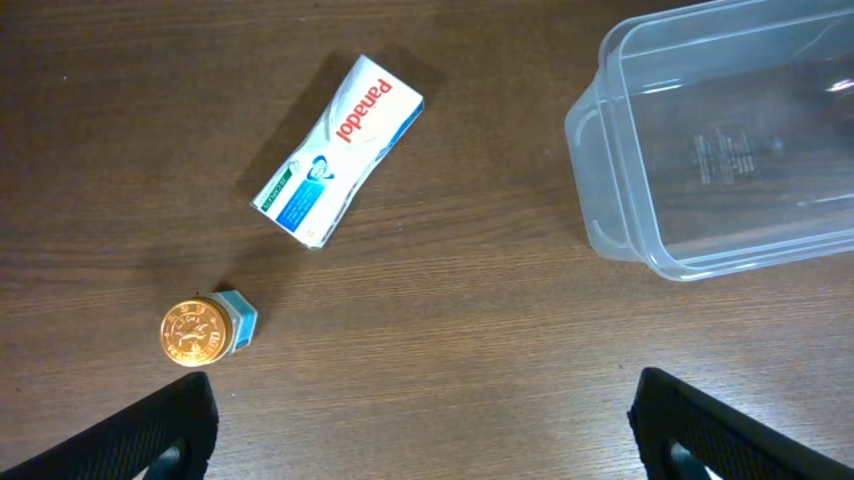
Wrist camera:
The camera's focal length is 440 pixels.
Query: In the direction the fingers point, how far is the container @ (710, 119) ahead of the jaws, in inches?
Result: 9.7
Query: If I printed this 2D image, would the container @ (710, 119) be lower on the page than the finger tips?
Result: no
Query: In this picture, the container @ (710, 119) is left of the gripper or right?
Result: right
